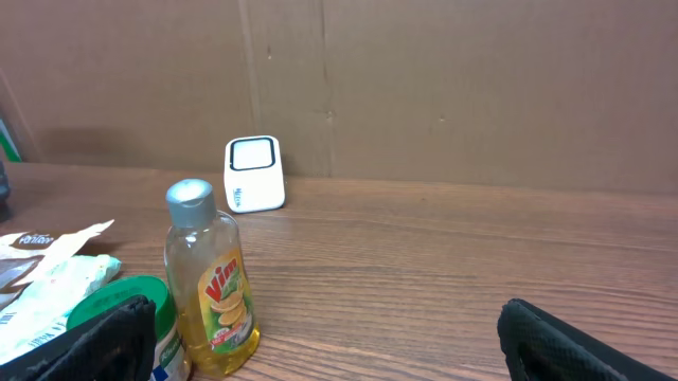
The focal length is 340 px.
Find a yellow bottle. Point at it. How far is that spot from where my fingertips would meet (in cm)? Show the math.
Where the fingertips would meet: at (335, 315), depth ≈ 9.5 cm
Yellow bottle: at (208, 282), depth ≈ 24.8 cm
Ahead = object depth - fingertip depth = 24.8 - 9.5 = 15.3 cm
Right of the fingertips ≈ -9.2 cm
Down from the fingertips ≈ 3.3 cm
Total distance = sqrt(ahead^2 + right^2 + down^2) = sqrt(15.3^2 + (-9.2)^2 + 3.3^2) = 18.2 cm
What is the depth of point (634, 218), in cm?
47.3
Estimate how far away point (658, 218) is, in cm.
47.0
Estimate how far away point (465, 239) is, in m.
0.449
